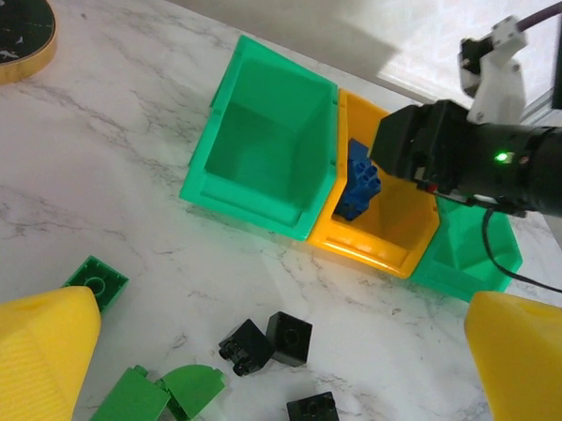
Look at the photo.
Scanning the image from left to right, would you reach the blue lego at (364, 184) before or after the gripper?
after
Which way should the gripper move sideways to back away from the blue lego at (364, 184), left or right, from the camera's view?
left
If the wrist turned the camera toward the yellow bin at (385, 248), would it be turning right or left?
right
